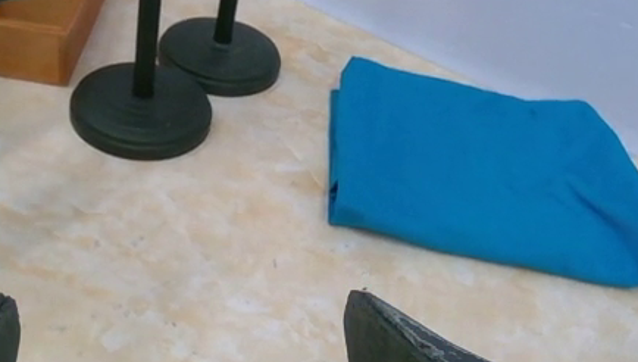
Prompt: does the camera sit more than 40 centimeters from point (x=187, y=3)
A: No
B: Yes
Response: B

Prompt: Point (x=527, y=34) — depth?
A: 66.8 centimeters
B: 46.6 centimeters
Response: A

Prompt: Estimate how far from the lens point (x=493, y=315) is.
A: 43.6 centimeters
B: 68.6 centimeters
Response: A

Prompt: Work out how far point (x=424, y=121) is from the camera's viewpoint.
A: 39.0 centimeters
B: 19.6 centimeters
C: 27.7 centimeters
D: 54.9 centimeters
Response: D

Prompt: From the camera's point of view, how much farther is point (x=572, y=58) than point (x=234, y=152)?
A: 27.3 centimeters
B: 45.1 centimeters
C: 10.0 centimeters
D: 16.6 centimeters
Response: D

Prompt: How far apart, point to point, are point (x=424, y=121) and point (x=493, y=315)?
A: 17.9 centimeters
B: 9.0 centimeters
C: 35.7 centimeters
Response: A

